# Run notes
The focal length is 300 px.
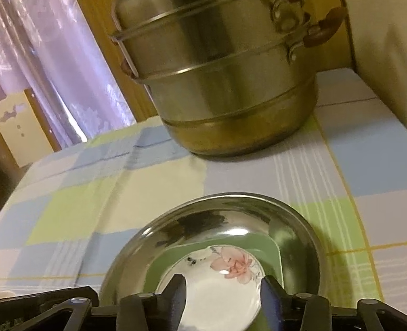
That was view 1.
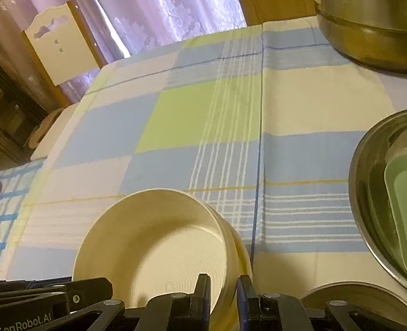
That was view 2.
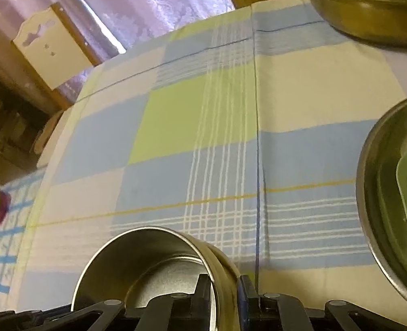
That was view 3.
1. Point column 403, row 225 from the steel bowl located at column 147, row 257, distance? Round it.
19 cm
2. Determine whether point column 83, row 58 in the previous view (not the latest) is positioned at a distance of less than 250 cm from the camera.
Yes
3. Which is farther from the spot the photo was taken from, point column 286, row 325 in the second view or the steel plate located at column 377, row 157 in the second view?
The steel plate located at column 377, row 157 in the second view
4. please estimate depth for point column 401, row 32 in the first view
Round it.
31 cm
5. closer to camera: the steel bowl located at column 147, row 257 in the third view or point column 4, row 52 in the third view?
The steel bowl located at column 147, row 257 in the third view
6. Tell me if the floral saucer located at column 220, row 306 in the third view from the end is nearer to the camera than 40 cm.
Yes
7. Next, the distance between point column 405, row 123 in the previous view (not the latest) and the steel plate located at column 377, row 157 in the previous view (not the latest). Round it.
5 cm
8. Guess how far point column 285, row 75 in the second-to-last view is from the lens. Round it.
43 cm
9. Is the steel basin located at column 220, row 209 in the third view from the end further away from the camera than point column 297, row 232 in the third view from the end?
Yes
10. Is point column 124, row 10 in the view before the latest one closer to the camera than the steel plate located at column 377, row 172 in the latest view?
No
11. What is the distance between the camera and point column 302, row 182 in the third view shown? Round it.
27 cm
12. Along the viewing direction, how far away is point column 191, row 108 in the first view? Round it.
39 cm
